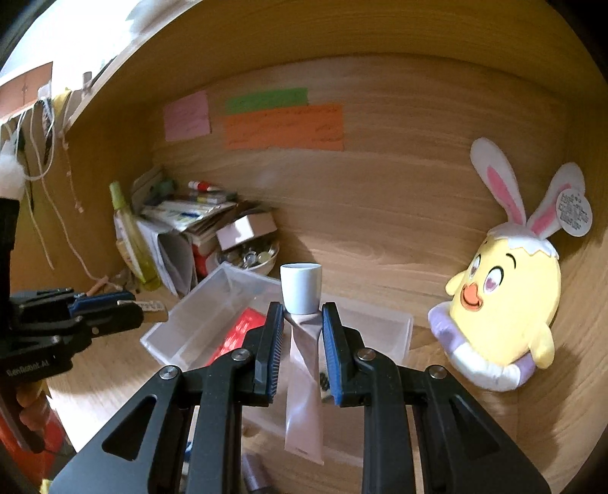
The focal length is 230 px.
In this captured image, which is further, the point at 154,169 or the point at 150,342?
the point at 154,169

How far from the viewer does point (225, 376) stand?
66mm

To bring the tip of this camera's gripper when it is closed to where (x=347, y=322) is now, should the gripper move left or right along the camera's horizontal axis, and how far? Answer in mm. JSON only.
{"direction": "right", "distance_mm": 56}

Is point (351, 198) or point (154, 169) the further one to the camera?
point (154, 169)

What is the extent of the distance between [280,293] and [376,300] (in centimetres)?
15.8

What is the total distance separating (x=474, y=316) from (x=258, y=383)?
0.226 m

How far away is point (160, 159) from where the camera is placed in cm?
45.1

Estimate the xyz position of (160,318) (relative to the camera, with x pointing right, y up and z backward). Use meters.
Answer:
(-0.101, -0.047, -0.144)

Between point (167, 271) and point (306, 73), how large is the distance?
363 mm

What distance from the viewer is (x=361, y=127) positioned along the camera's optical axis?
0.863 feet

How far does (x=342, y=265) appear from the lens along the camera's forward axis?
389mm

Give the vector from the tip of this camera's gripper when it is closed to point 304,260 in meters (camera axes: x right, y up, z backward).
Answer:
(0.007, 0.024, -0.289)

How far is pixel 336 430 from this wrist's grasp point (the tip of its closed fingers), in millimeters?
165

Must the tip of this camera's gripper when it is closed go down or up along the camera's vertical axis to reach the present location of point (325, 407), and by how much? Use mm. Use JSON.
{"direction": "down", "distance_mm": 133}

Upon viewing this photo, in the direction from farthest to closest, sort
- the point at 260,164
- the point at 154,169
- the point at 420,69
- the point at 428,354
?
the point at 154,169 > the point at 260,164 > the point at 428,354 > the point at 420,69

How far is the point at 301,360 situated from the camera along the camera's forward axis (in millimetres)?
96

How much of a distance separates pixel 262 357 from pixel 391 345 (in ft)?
0.770

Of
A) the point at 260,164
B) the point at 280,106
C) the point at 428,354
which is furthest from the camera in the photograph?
the point at 260,164

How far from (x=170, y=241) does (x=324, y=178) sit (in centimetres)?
25.5

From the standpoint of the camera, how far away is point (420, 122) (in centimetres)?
22.6

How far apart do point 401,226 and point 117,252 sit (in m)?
0.590

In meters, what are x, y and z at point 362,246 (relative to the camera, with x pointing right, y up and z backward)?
(0.097, 0.010, -0.355)

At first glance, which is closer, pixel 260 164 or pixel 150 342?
pixel 150 342

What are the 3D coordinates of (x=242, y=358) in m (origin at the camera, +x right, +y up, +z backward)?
(-0.020, -0.038, -0.076)

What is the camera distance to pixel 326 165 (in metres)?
0.314

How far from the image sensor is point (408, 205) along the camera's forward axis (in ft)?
0.954

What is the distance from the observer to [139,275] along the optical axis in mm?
378
